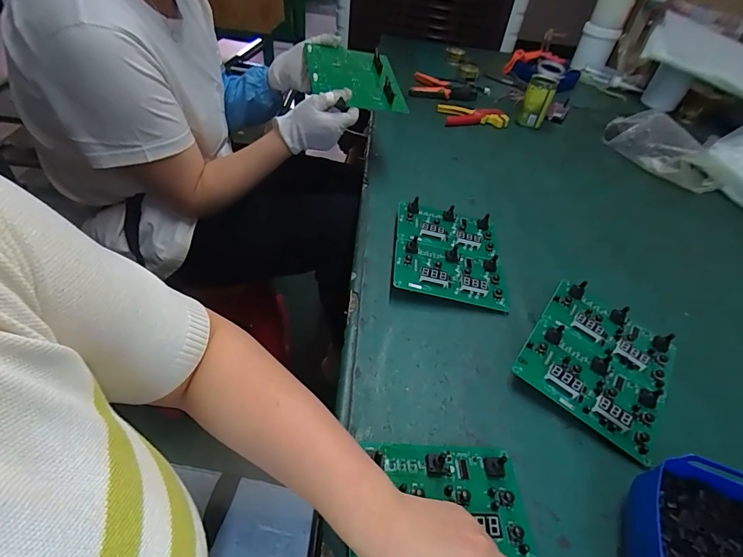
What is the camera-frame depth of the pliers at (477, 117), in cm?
100.6
